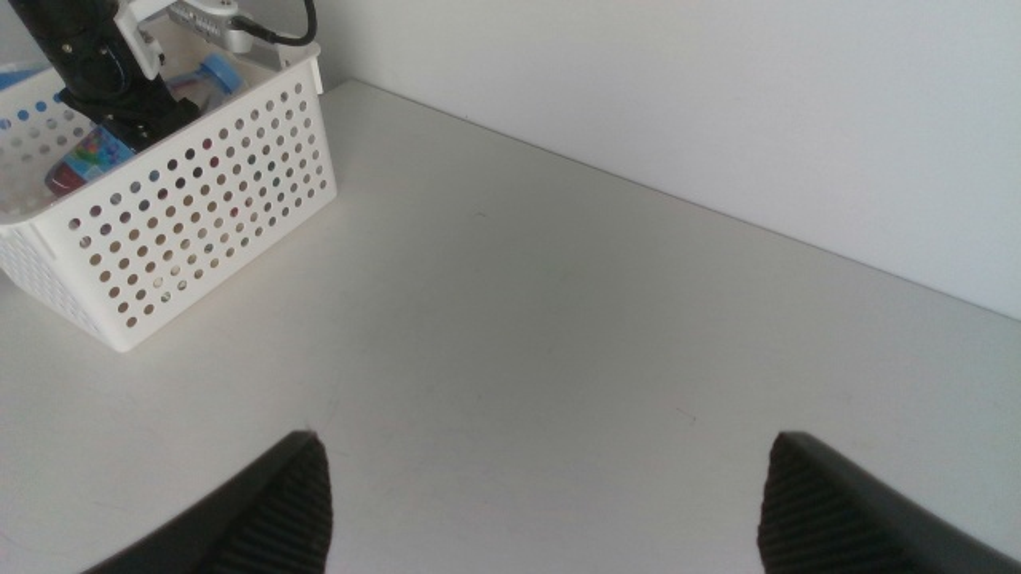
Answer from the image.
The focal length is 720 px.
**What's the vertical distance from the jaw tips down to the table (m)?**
0.308

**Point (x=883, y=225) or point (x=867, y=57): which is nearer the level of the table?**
point (x=883, y=225)

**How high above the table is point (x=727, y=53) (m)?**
0.150

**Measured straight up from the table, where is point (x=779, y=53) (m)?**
0.160

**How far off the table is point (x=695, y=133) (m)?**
0.074

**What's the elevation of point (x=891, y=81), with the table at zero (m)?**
0.158

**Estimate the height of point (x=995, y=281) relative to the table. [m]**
0.027

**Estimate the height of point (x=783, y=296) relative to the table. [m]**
0.000

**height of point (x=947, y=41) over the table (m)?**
0.193

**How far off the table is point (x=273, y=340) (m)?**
0.000

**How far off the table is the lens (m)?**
0.413

